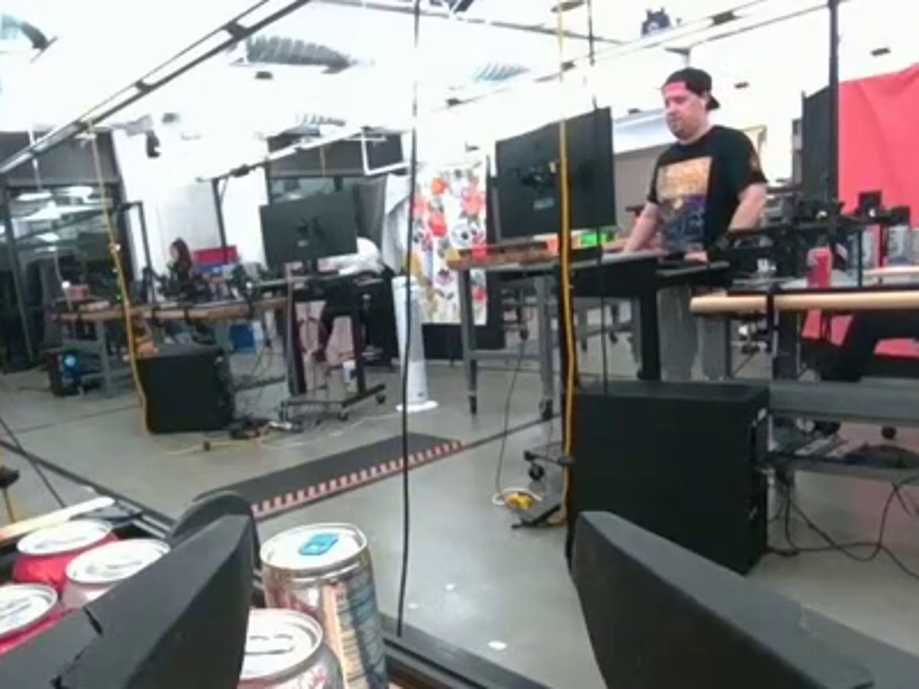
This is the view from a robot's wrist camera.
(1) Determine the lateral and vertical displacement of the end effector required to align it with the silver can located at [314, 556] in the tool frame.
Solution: 2.9cm left, 12.9cm down
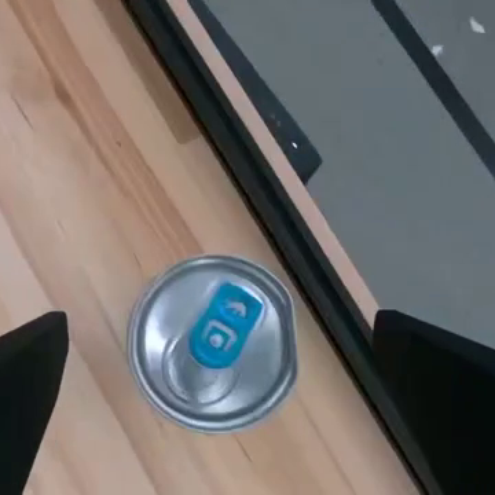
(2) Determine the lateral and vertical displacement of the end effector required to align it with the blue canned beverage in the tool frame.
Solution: 0.2cm left, 1.9cm down
